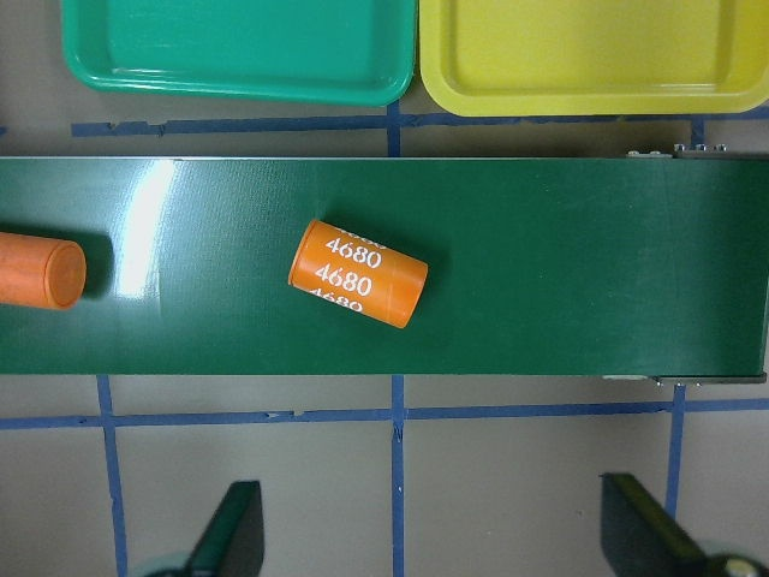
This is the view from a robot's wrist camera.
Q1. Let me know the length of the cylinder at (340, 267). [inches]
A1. Looks like 3.2 in.

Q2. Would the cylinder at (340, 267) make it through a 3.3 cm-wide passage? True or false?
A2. False.

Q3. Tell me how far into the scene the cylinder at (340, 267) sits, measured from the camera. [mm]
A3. Roughly 350 mm.

